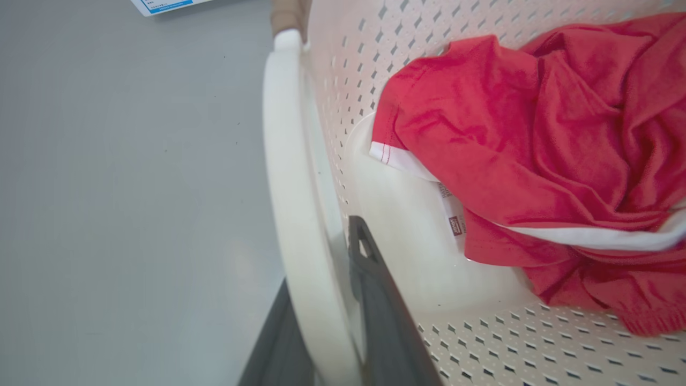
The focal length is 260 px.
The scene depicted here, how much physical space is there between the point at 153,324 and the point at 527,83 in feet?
1.13

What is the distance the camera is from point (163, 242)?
217 millimetres

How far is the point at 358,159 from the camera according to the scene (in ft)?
0.69

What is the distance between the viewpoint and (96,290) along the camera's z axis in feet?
0.70

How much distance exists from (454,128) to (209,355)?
26.6 cm

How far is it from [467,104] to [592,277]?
0.14 meters

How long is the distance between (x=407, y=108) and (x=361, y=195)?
73 millimetres

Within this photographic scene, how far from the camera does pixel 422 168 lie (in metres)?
0.21

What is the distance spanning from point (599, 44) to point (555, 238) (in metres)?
0.13

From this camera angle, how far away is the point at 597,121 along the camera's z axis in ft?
0.50

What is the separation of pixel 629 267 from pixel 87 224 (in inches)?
15.45

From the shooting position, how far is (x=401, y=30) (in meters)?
0.14

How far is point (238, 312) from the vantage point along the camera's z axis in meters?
0.22

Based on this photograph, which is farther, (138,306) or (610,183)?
(138,306)

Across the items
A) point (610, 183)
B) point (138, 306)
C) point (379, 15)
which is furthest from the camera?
point (138, 306)

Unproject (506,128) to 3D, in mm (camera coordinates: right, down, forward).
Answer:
(118, -40, 185)

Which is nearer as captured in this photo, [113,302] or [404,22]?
[404,22]

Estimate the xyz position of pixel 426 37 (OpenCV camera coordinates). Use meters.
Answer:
(0.051, -0.088, 0.156)

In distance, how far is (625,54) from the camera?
0.15 metres

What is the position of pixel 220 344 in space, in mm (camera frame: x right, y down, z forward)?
(-101, 135, 215)

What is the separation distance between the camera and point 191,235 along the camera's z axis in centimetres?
21.8

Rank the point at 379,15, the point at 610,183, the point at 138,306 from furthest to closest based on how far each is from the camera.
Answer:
the point at 138,306 → the point at 610,183 → the point at 379,15
